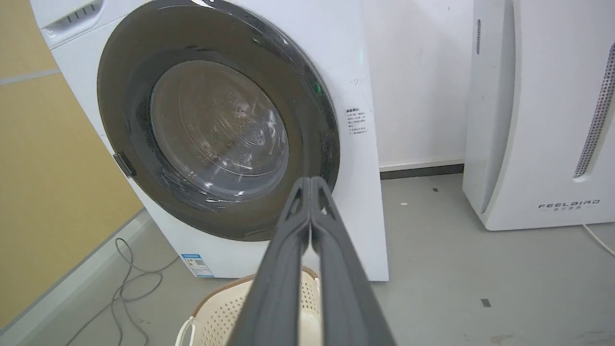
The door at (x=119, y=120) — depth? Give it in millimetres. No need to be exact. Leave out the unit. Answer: 472
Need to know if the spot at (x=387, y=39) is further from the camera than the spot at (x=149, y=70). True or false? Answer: true
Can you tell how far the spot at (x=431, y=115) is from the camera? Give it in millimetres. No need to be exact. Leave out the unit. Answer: 854
